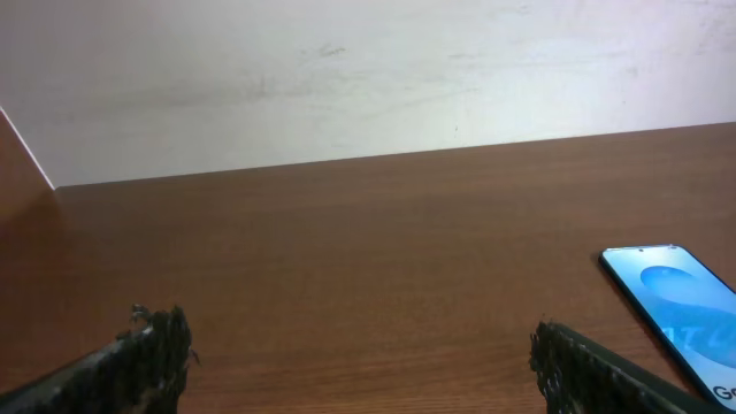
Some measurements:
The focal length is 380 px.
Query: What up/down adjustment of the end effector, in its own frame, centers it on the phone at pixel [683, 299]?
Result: Down 12.6 centimeters.
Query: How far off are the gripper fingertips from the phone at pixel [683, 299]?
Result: Approximately 32.8 centimeters.
